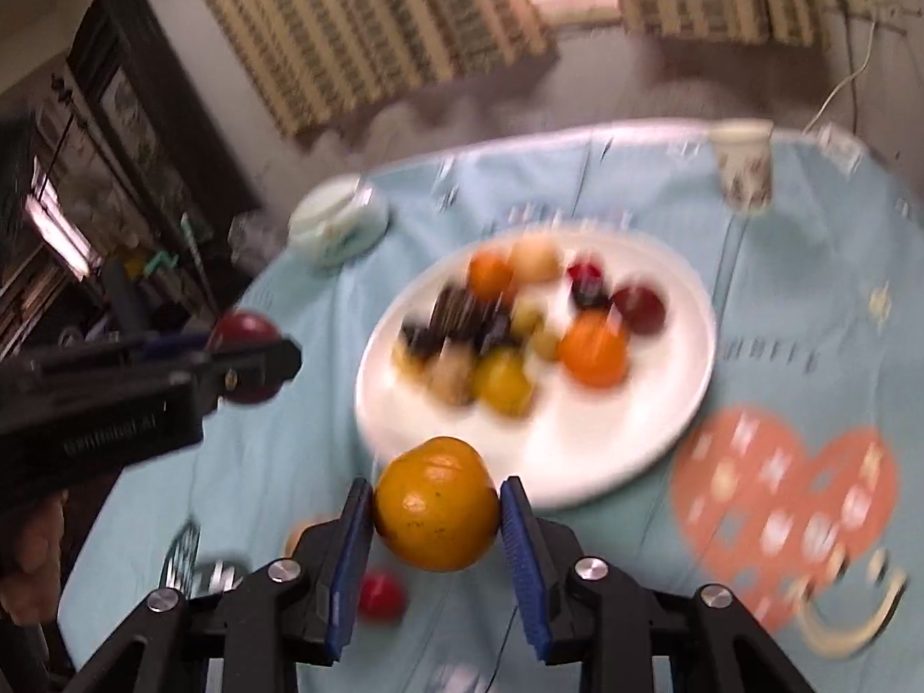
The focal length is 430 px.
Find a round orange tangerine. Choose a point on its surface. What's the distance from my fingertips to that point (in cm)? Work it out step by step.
Where the fingertips would meet: at (443, 499), depth ≈ 12.9 cm
Round orange tangerine: at (436, 502), depth ≈ 10.6 cm
Forward = object depth − fingertip depth = 10.6 − 12.9 = -2.3 cm
Right of the fingertips ≈ -0.2 cm
Down from the fingertips ≈ -0.6 cm
Distance = √(forward² + right² + down²) = √((-2.3)² + (-0.2)² + (-0.6)²) = 2.4 cm
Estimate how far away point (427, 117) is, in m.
1.03
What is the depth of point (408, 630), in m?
0.21
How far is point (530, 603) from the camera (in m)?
0.07
